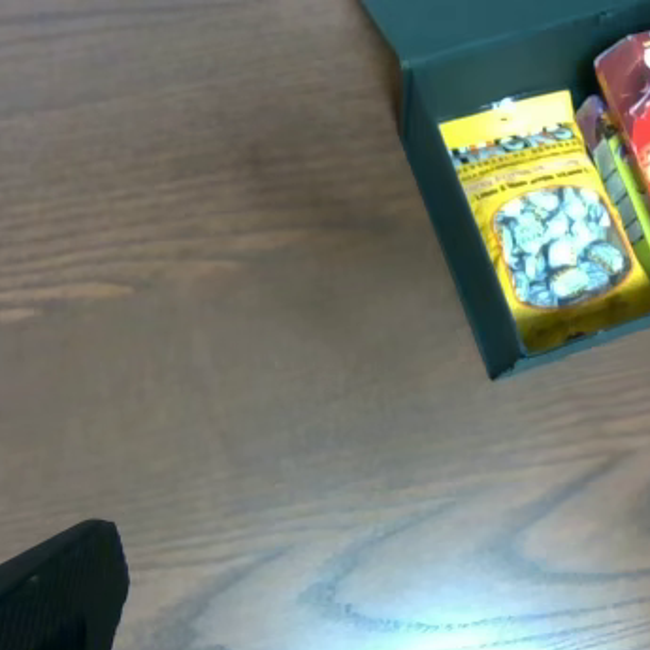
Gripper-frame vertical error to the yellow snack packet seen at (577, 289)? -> It's 65 mm down in the gripper's frame.
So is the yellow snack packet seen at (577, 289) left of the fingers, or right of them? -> My answer: right.
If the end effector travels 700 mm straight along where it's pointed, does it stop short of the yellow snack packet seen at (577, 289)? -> No.
